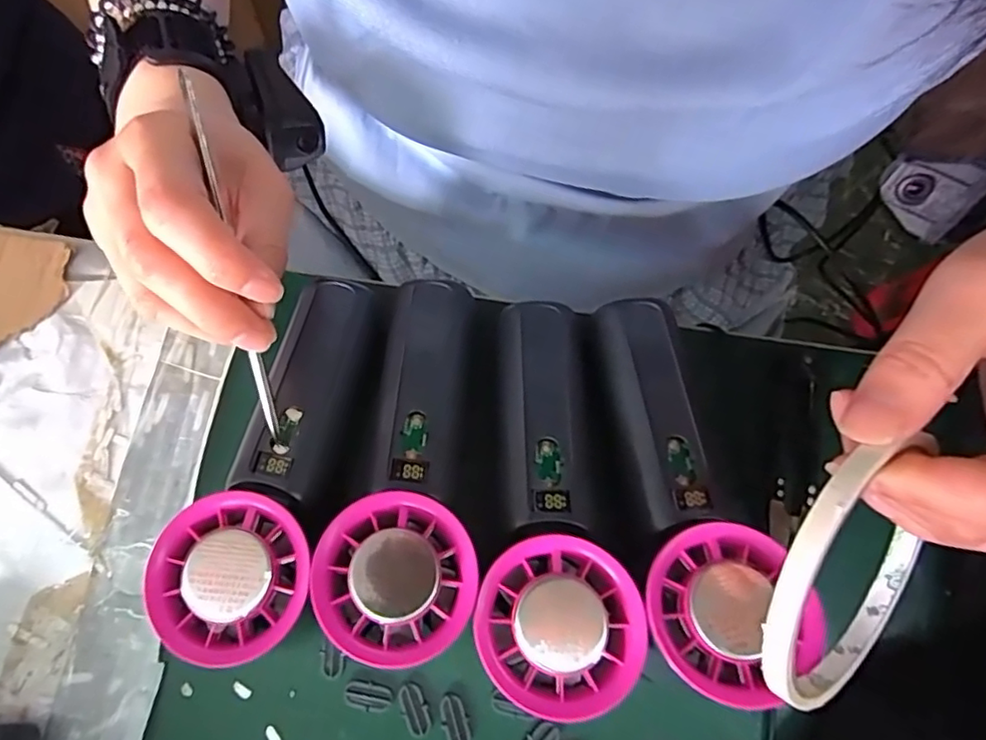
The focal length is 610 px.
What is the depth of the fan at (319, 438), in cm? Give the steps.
Edges: (334, 280), (201, 668)
Real span ≈ 16.7 cm
Apparent span = √((334 - 201)² + (668 - 280)²) = 410 px
Distance = focal length × real span / apparent span = 610 × 16.7 / 410 = 24.8 cm
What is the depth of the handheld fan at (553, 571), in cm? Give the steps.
Edges: (561, 305), (558, 724)
Real span ≈ 16.7 cm
Apparent span = √((561 - 558)² + (724 - 305)²) = 419 px
Distance = focal length × real span / apparent span = 610 × 16.7 / 419 = 24.3 cm
